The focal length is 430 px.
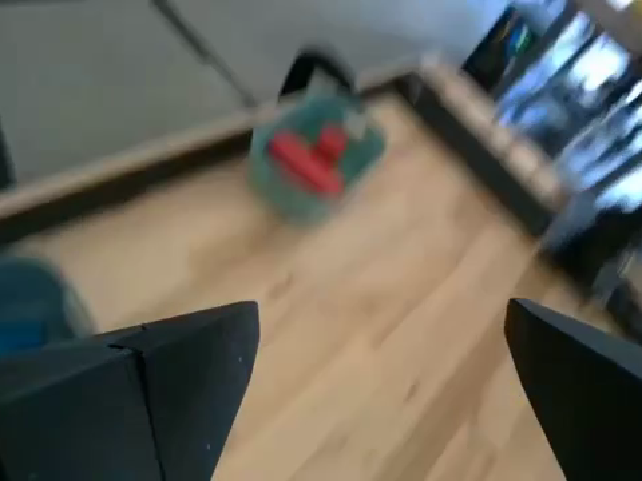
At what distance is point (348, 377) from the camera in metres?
0.390

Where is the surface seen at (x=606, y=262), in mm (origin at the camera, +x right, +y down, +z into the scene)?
(391, 30, 570)

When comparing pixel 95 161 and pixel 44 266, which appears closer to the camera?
pixel 44 266

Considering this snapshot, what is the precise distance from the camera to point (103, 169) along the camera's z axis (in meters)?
0.394

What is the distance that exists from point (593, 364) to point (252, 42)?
84.63 inches

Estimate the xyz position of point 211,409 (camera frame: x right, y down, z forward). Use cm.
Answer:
(-2.0, 3.1, 8.0)

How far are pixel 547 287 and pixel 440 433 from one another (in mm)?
282

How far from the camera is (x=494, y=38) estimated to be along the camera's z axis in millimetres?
2350

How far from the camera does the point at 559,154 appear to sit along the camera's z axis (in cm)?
241.3

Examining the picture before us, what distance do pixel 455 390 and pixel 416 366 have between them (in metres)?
0.048

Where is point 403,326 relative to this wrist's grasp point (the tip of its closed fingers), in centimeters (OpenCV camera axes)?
(7.0, 6.9, 33.4)

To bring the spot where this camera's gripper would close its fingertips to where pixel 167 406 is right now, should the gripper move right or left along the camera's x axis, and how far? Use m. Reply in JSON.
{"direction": "left", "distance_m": 0.038}

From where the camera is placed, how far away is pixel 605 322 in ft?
1.876

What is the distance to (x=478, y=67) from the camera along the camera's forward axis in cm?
246.0

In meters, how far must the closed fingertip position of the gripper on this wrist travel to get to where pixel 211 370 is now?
0.046

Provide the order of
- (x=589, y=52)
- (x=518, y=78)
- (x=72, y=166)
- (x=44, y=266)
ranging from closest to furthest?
(x=44, y=266)
(x=72, y=166)
(x=518, y=78)
(x=589, y=52)

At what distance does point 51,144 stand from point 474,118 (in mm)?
1232

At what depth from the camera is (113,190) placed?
388mm

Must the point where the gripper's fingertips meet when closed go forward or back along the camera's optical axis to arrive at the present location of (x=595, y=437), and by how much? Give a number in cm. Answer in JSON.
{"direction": "back", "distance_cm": 3.7}

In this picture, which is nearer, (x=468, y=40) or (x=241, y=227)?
(x=241, y=227)

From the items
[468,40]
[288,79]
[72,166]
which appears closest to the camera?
[288,79]

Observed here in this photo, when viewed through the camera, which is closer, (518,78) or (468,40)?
(518,78)

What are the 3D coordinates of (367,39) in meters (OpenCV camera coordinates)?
(0.257, -1.108, 2.379)

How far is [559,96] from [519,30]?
1.630 ft

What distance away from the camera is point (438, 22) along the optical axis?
9.314 ft

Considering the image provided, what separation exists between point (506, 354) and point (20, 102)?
1.543 meters

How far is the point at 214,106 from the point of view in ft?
5.514
